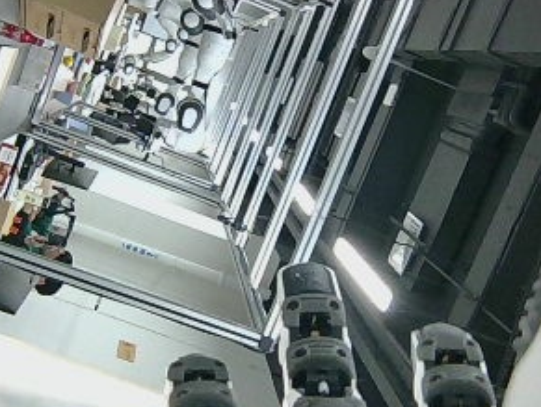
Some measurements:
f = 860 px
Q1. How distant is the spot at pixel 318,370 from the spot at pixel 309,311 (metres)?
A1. 0.026 m

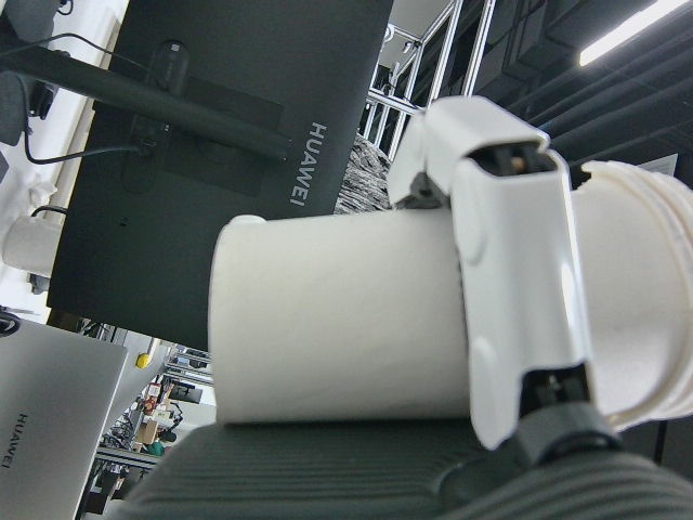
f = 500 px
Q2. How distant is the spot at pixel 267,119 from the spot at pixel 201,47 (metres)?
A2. 0.120 m

